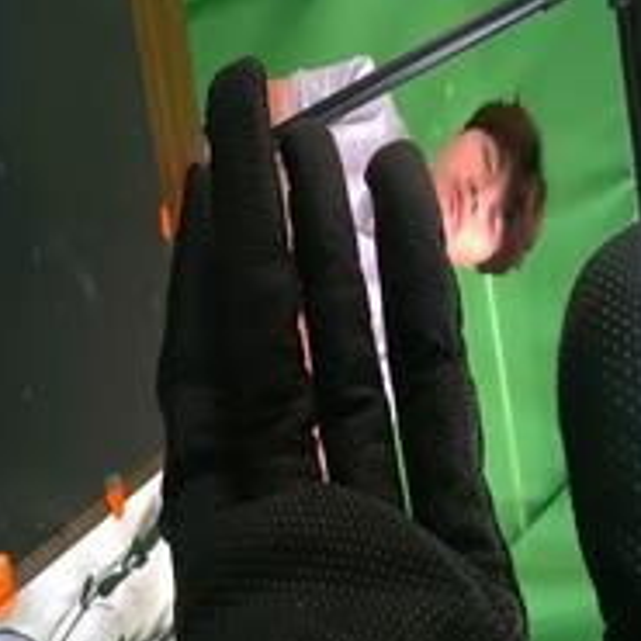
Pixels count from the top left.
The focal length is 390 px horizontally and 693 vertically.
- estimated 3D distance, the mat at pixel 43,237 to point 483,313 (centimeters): 125
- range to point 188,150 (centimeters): 49
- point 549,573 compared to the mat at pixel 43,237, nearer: mat at pixel 43,237
